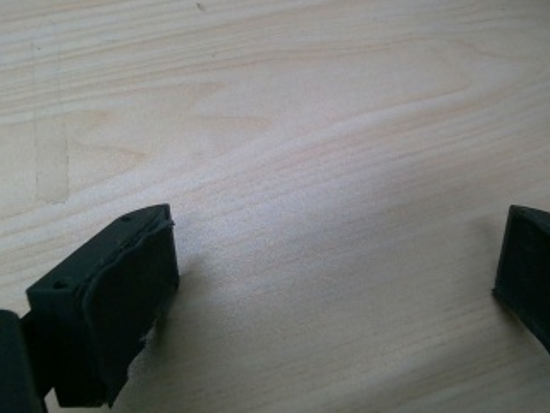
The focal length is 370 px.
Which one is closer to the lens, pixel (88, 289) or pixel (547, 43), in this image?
pixel (88, 289)
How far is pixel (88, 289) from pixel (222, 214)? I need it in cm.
5.7
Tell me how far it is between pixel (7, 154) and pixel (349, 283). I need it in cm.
12.0
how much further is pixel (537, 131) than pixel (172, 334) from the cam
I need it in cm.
2.5
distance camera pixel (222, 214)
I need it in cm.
11.8
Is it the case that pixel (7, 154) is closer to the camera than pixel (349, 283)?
no
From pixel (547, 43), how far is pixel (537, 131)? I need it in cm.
5.1
